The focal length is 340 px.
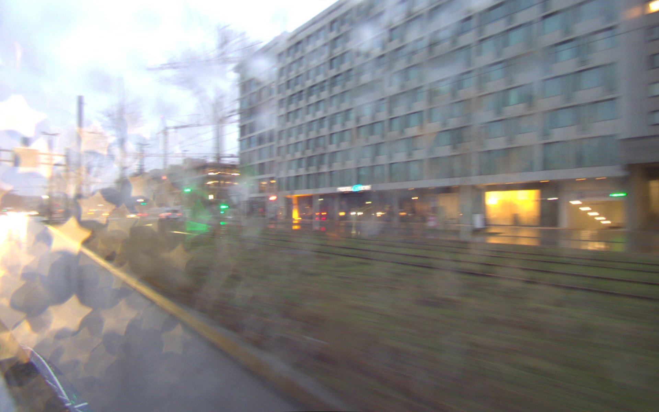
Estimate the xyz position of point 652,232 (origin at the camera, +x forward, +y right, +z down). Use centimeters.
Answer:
(2726, 2614, 214)

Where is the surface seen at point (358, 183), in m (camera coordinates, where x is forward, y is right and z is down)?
(48.22, 4.87, -2.96)

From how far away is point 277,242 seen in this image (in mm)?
13882

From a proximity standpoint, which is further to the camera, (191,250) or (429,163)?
(429,163)

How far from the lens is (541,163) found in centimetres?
3086

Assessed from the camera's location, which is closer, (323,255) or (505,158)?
(323,255)

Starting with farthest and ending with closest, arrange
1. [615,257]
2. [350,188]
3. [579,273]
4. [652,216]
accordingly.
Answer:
[350,188]
[652,216]
[615,257]
[579,273]

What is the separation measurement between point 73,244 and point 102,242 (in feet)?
4.92

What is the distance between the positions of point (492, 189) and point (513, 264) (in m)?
31.0

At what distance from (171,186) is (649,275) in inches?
1835

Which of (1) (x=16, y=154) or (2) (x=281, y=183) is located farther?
(2) (x=281, y=183)

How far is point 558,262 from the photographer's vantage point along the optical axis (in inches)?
331

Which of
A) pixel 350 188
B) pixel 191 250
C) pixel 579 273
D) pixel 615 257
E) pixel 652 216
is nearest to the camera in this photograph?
pixel 579 273

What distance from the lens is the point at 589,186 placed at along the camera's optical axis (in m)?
29.9

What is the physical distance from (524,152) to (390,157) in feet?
51.6

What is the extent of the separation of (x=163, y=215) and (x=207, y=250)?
49762 millimetres

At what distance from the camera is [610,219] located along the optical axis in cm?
4300

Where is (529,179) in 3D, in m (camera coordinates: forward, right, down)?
(31.37, 18.81, -2.27)

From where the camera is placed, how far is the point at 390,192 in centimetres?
4440

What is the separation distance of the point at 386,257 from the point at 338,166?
42.1 meters

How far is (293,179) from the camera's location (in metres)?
59.3

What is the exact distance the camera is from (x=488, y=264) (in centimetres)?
824

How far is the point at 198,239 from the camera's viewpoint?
15.1 metres
